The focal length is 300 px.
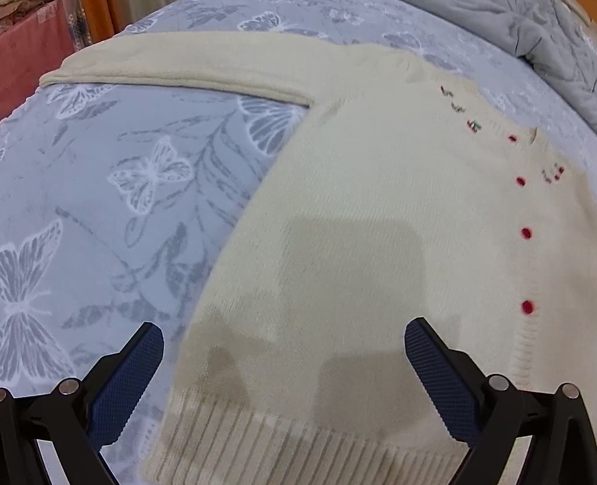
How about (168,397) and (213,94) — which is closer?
(168,397)

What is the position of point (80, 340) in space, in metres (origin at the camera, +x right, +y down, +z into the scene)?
(-0.140, 0.065, 0.148)

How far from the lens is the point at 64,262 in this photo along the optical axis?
6.57 inches

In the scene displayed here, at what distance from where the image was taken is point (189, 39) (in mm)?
297

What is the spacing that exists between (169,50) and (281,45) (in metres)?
0.14

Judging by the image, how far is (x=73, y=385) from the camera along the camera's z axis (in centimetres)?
5.9

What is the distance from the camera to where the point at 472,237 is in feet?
0.73

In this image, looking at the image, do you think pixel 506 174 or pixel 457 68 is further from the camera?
pixel 457 68

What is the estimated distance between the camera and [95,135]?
22.0 cm

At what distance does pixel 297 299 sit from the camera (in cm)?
17.6

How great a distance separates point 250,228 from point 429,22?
0.74 m

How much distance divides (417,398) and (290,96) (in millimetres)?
278

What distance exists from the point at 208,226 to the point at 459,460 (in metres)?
0.24

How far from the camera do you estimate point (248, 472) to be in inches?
5.14

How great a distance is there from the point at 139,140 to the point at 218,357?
0.635ft

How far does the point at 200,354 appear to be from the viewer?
0.15 meters

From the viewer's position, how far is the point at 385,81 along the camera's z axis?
0.30 metres

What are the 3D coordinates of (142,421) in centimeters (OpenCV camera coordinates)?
(-9.0, 10.8, 13.6)

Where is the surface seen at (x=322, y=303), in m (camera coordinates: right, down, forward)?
(0.015, 0.037, 0.178)

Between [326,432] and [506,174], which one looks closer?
[326,432]

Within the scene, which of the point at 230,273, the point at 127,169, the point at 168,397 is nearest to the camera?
the point at 168,397

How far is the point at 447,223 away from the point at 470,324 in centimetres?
8.4

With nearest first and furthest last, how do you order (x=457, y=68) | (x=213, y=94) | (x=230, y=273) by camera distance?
(x=230, y=273) < (x=213, y=94) < (x=457, y=68)
